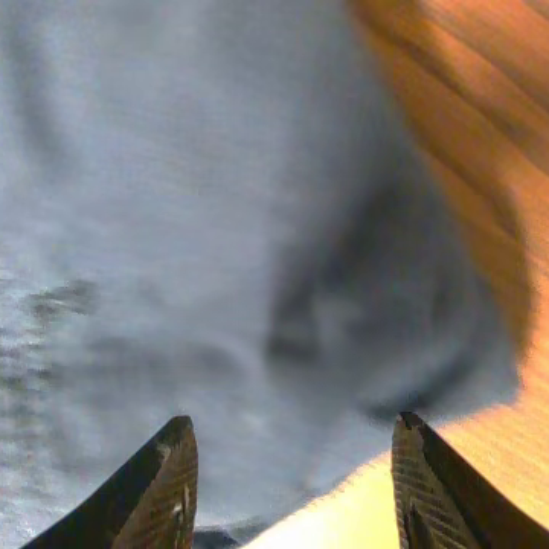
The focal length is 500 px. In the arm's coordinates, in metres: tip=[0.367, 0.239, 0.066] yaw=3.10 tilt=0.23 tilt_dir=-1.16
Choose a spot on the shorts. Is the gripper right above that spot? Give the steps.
Shorts: at (37, 229)
Where the gripper would land: (314, 329)
Offset right in the image ≈ -0.099 m
Offset up in the image ≈ 0.031 m
Image right, in the arm's axes = (cos(yaw), sin(yaw)) = (cos(3.10), sin(3.10)) = (-0.999, 0.042)
Image up, in the arm's axes = (-sin(yaw), cos(yaw)) = (-0.042, -0.999)
Move = offset right × image right + offset up × image up = -0.099 × (-0.999, 0.042) + 0.031 × (-0.042, -0.999) = (0.098, -0.035) m
Target = tip + move = (0.367, 0.239) + (0.098, -0.035) = (0.465, 0.204) m
Distance to move = √(0.098² + (-0.035)²) = 0.104 m
Lined up (within 0.02 m)? 0.104 ≥ 0.02, so no
